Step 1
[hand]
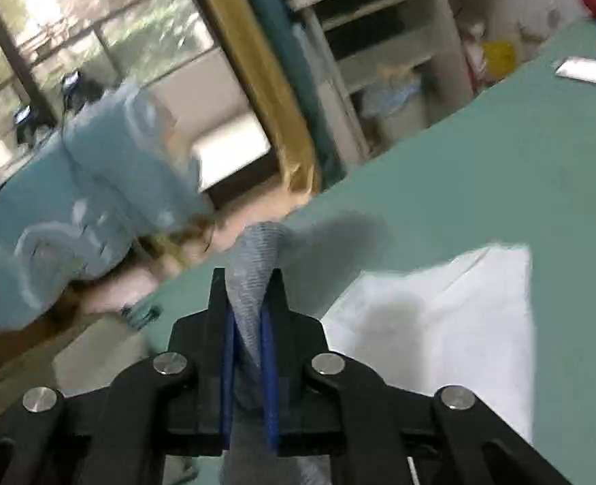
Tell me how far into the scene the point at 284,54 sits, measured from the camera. approximately 137.2 centimeters
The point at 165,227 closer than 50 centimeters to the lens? no
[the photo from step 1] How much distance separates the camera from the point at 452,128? approximately 81.7 centimeters
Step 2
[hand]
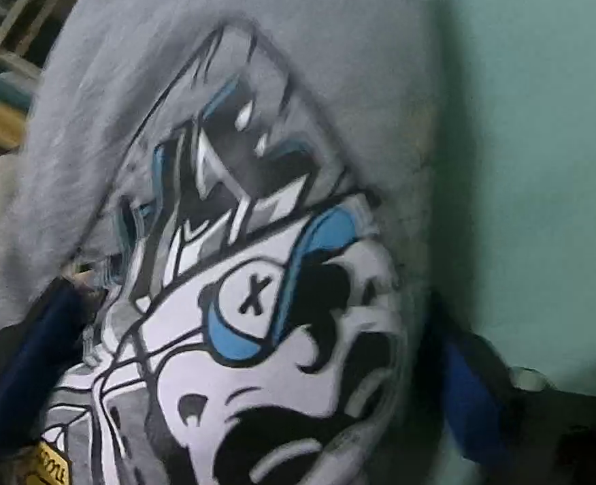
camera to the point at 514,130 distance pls approximately 9.8 centimeters
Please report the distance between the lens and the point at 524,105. approximately 9.8 centimeters
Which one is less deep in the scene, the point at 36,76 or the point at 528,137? the point at 528,137
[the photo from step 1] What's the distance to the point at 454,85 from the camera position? approximately 153.3 centimeters
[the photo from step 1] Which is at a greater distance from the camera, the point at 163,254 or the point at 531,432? the point at 163,254
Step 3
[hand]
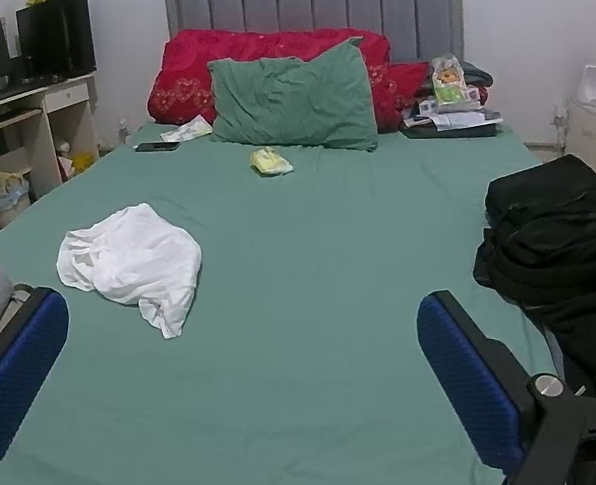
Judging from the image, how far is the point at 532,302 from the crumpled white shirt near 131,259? approximately 67.1 centimeters
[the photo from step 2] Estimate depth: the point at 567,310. approximately 7.7 centimeters
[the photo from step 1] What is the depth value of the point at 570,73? approximately 76.4 centimeters
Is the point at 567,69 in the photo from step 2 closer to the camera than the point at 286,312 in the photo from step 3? yes
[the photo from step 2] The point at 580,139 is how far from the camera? approximately 8.5 centimeters
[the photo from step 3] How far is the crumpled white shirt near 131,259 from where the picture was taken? approximately 71.9 centimeters
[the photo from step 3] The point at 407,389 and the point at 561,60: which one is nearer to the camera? the point at 407,389
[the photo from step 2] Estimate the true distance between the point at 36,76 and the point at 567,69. approximately 179.6 centimeters
